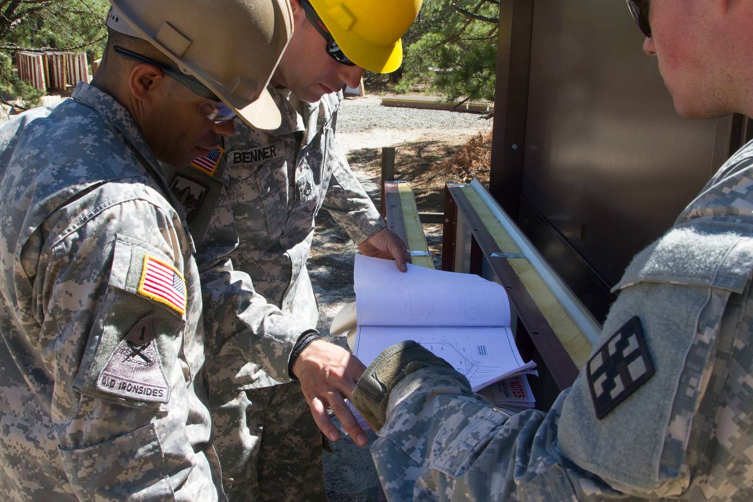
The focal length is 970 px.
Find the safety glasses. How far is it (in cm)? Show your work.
Pixel: (190, 83)
Edge pixels: (116, 45), (233, 117)
Size in the image = sqrt((233 - 116)**2 + (117 - 45)**2) = 137 px
True size ~ 17.4 cm
Distance from the camera = focal length * true size / size in the image = 970 * 17.4 / 137 = 123.2 cm
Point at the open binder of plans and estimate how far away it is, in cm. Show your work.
Pixel: (436, 319)
Edge pixels: (355, 287), (534, 362)
Size in the image = sqrt((534 - 355)**2 + (362 - 287)**2) = 194 px
True size ~ 31.2 cm
Distance from the camera = focal length * true size / size in the image = 970 * 31.2 / 194 = 156.0 cm
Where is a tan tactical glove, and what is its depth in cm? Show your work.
Pixel: (389, 378)
Edge pixels: (357, 410), (421, 346)
Size in the image = sqrt((421 - 357)**2 + (410 - 346)**2) = 91 px
True size ~ 11.3 cm
Distance from the camera = focal length * true size / size in the image = 970 * 11.3 / 91 = 120.5 cm
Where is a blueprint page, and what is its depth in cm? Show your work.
Pixel: (452, 347)
Edge pixels: (357, 335), (534, 363)
Size in the image = sqrt((534 - 357)**2 + (363 - 335)**2) = 179 px
True size ~ 27.2 cm
Distance from the camera = focal length * true size / size in the image = 970 * 27.2 / 179 = 147.4 cm
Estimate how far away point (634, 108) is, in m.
1.664
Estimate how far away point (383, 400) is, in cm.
120.8
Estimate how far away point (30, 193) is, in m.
1.112
